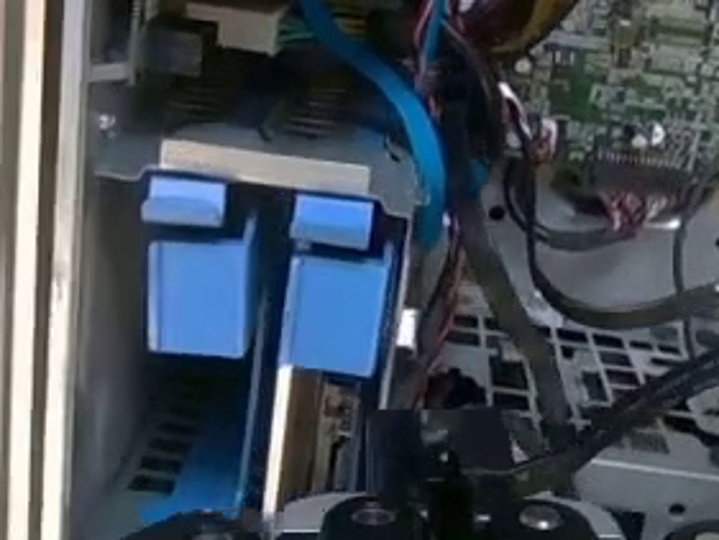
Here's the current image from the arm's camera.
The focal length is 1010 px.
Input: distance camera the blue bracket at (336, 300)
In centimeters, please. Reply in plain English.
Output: The estimated depth of the blue bracket at (336, 300) from the camera is 21.5 cm.
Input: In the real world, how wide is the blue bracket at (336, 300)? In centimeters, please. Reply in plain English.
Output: The width across the blue bracket at (336, 300) works out to 2.1 cm.
